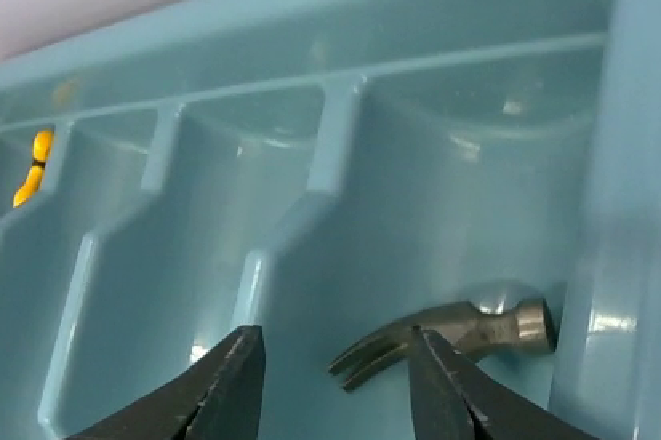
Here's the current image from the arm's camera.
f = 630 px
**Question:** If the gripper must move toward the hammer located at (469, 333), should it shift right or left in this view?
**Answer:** right

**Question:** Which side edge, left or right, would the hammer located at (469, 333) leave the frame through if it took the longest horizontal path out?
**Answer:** left

